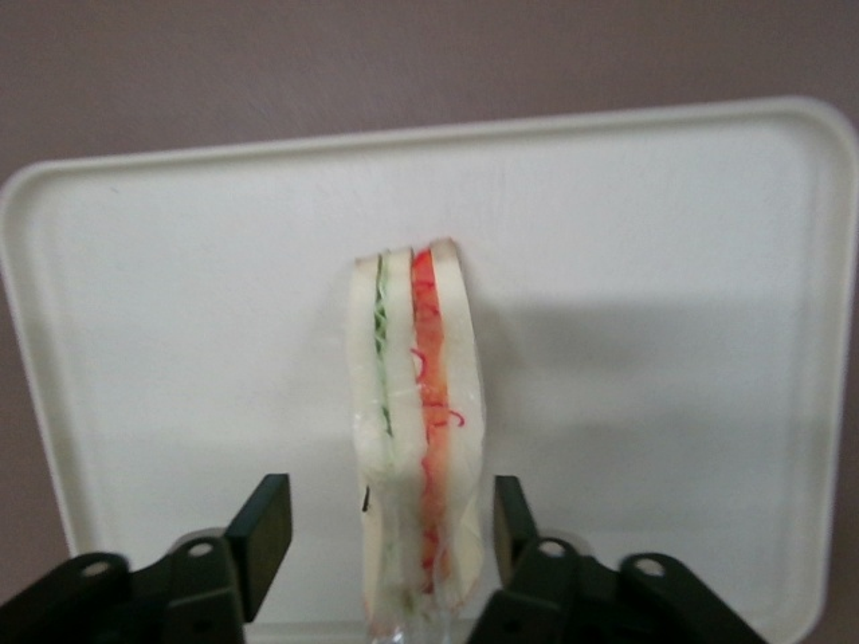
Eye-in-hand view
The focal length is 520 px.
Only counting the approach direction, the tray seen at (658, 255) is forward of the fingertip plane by 83 mm.
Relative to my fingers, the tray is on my right.
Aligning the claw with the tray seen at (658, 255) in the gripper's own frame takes 114 mm right and 73 mm up.
